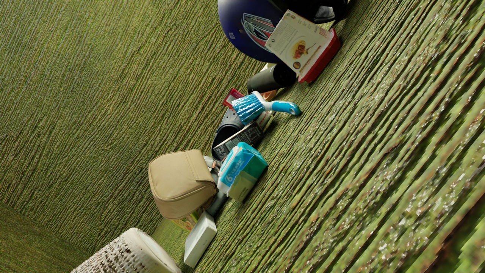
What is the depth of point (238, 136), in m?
0.86
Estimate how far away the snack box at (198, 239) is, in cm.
74.4
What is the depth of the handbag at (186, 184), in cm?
84.2
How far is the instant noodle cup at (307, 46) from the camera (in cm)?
71.9
